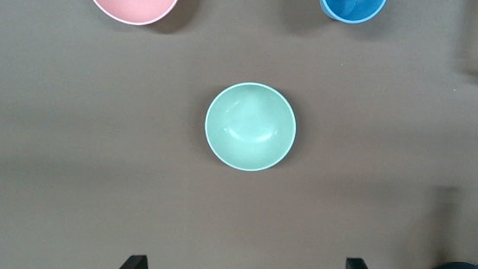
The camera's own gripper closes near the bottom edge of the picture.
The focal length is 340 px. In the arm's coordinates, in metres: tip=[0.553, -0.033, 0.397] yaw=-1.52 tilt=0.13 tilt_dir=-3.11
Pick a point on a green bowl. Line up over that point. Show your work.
Green bowl: at (249, 124)
Spot straight below the gripper: (263, 121)
Offset right in the picture ~ -0.022 m
Offset up in the picture ~ -0.006 m
Picture right, in the arm's axes = (cos(yaw), sin(yaw)) = (cos(-1.52), sin(-1.52)) = (0.051, -0.999)
Picture up, in the arm's axes = (-sin(yaw), cos(yaw)) = (0.999, 0.051)
Move = offset right * picture right + offset up * picture up = -0.022 * (0.051, -0.999) + (-0.006) * (0.999, 0.051) = (-0.007, 0.022) m
Target = tip + move = (0.553, -0.033) + (-0.007, 0.022) = (0.546, -0.011) m
Distance to move = sqrt((-0.007)**2 + 0.022**2) = 0.023 m
Already lined up (within 0.02 m)? 0.023 >= 0.02, so no
